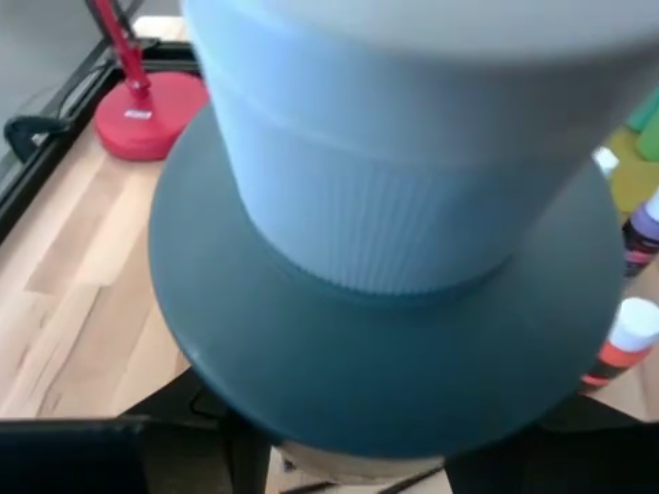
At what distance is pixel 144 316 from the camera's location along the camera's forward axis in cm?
38.3

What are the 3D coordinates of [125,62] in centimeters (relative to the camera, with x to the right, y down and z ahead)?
(-22.7, -20.5, 48.2)

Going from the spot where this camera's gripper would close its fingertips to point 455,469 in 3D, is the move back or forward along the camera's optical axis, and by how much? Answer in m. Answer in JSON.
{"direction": "back", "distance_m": 0.027}

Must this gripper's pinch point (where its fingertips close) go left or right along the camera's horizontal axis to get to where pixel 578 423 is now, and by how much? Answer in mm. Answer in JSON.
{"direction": "right", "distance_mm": 27}

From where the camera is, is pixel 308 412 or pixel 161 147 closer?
pixel 308 412

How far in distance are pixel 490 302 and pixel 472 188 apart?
0.087ft

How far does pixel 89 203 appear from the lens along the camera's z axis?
1.523 feet

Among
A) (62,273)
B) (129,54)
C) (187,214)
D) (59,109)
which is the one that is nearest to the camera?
(187,214)

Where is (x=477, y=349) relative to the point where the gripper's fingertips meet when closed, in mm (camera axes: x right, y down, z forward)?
(16, -6, -46)

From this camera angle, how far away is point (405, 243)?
0.177 feet

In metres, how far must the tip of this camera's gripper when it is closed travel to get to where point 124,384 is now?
0.303

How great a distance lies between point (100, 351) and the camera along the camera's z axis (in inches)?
14.24

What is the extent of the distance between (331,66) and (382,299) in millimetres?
37

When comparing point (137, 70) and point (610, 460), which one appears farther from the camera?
point (137, 70)

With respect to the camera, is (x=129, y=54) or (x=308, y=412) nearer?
(x=308, y=412)

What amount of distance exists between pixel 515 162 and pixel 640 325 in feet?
0.927

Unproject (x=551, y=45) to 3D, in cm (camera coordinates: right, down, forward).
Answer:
(1.7, -1.6, 3.6)

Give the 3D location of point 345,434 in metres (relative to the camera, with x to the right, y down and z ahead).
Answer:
(0.002, 0.025, 0.060)

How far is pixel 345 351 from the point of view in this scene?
63 mm

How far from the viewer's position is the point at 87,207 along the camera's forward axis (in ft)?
1.514

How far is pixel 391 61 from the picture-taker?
3.6 cm

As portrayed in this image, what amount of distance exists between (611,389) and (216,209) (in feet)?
1.225

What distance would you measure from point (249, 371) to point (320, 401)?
0.011 metres

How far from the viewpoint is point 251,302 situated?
0.065m

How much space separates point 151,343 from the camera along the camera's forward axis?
1.201ft

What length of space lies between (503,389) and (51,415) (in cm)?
37.6

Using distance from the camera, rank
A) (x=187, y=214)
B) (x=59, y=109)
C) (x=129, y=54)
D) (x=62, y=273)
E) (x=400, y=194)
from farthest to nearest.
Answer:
(x=59, y=109), (x=129, y=54), (x=62, y=273), (x=187, y=214), (x=400, y=194)
